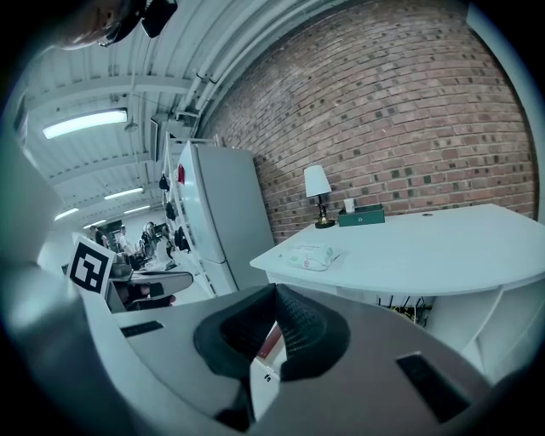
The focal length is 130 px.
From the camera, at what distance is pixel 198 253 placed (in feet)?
3.720

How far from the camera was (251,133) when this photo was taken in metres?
1.171

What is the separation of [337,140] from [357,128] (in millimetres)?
150

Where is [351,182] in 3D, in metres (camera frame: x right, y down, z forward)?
(0.493, -0.226, 0.744)

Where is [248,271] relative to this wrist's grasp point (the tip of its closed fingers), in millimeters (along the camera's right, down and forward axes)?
(-206, 378, 873)

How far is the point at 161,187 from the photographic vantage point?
1.499 metres

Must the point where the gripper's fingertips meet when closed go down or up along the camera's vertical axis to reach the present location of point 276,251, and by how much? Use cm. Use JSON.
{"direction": "down", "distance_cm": 11.3}

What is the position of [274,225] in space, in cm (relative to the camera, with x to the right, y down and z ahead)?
(-0.1, 7.5, 127.2)

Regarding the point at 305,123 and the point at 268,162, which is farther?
the point at 268,162

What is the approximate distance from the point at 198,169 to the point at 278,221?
2.647 feet

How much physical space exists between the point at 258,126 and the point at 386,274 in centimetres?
140.3

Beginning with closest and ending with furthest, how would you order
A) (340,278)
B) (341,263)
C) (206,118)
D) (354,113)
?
(340,278) → (341,263) → (354,113) → (206,118)

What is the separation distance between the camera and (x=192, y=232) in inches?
43.77

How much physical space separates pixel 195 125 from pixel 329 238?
8.229ft

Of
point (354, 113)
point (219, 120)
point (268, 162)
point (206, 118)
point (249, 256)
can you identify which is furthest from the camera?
point (206, 118)

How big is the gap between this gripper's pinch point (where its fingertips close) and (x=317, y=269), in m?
0.289

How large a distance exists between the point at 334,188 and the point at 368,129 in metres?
0.443

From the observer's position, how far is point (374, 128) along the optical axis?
557 millimetres

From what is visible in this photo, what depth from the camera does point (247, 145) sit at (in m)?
1.246

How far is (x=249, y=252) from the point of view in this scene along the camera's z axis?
1.019 meters

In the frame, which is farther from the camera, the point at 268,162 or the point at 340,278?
the point at 268,162

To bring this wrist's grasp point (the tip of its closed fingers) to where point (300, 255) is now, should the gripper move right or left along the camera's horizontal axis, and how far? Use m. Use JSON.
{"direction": "right", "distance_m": 0.088}

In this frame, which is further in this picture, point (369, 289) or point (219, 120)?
point (219, 120)

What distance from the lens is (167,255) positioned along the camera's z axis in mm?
2247

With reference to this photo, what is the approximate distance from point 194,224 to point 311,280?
1007mm

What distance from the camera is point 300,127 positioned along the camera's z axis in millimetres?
854

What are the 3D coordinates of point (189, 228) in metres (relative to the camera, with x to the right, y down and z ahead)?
(-0.844, 0.109, 1.138)
